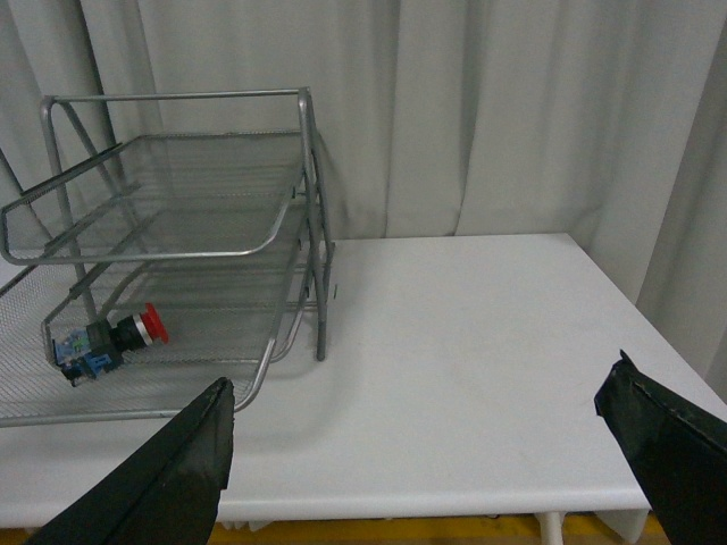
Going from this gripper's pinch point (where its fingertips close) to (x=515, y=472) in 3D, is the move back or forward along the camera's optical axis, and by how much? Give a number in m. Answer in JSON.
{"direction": "forward", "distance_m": 0.276}

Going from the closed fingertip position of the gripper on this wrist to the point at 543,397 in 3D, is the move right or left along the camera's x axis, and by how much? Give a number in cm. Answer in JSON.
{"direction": "right", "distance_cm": 17.0}

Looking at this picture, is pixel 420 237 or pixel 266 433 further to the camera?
pixel 420 237

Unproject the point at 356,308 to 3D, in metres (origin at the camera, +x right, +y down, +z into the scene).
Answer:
(-0.010, 0.039, 0.585)

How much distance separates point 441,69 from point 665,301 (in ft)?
1.76

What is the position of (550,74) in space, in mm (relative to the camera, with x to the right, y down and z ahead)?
(251, -275, 605)

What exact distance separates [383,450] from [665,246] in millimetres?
600

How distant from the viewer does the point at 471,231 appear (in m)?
0.74

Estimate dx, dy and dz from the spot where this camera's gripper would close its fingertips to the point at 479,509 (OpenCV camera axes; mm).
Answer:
(84, 161, 255)

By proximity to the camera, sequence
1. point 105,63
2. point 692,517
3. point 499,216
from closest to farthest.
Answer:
point 692,517 → point 105,63 → point 499,216

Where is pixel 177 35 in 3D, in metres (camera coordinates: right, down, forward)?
(-0.240, -0.312, 0.577)

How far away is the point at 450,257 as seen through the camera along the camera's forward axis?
2.257 ft

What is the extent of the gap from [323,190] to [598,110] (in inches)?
15.94

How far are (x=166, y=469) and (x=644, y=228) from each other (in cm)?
72.4

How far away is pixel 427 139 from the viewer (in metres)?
0.65

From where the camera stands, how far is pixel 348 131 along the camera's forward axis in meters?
0.65

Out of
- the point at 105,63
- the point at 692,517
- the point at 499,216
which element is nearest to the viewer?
the point at 692,517

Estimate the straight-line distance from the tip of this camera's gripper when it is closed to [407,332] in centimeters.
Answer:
44.4

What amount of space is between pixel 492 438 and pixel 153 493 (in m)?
0.39

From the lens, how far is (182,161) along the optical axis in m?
0.67

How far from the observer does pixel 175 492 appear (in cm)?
7.4

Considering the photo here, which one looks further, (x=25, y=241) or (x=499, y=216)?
(x=499, y=216)

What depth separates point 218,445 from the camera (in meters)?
0.09

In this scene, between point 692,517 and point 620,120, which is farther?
point 620,120

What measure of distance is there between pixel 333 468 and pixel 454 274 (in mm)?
348

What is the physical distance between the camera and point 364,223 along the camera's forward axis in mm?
734

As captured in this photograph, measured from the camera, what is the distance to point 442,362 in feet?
1.62
